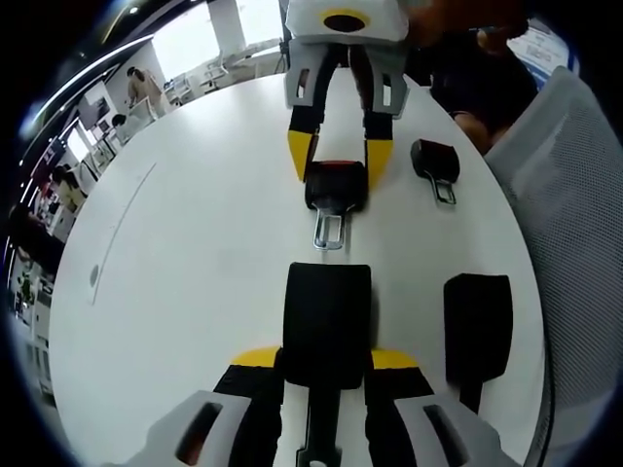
what depth is the point at (208, 90) at
Reply in plain English.

It's roughly 2.579 m from the lens.

what depth is the point at (171, 263) at
Reply in plain English.

It's roughly 0.167 m from the lens.

what depth is the point at (274, 351) at
Reply in plain English.

It's roughly 0.097 m from the lens.

